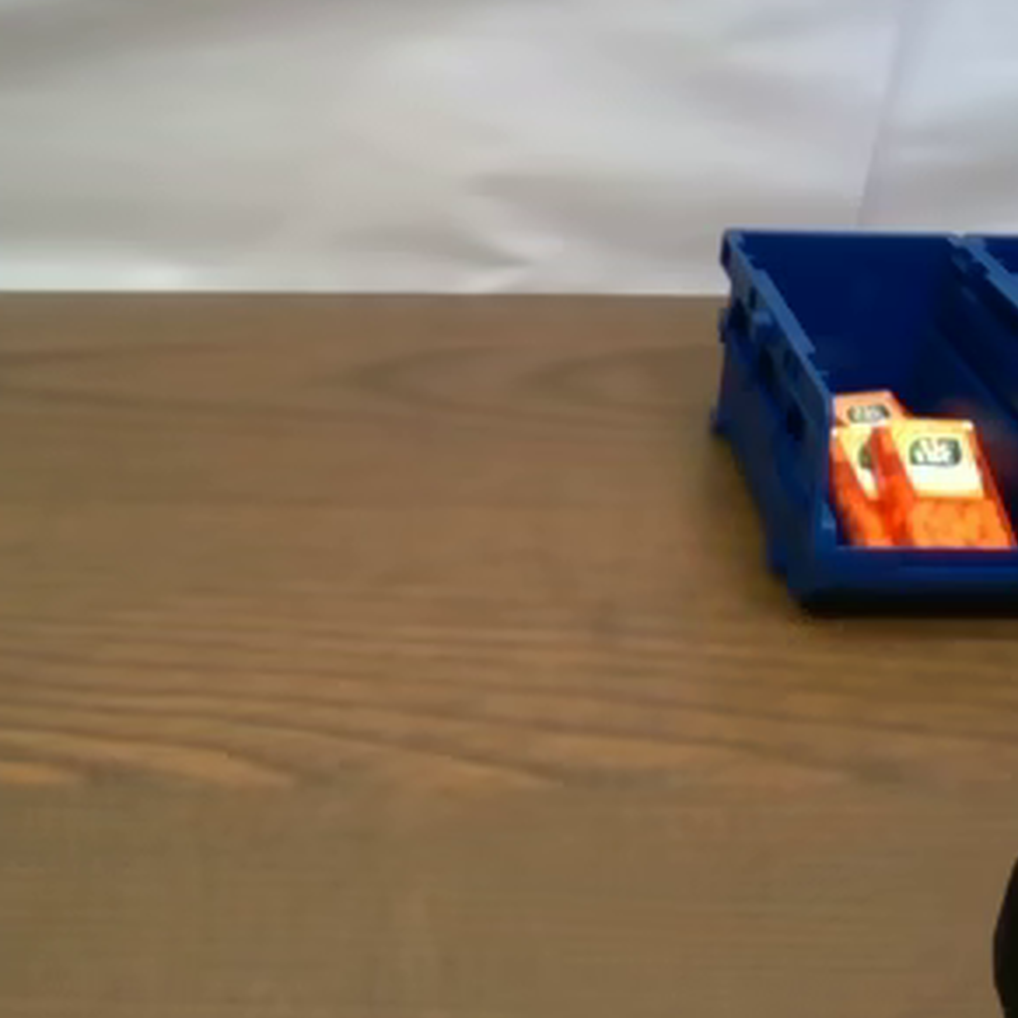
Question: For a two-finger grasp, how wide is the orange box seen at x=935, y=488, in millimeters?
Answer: ~36mm

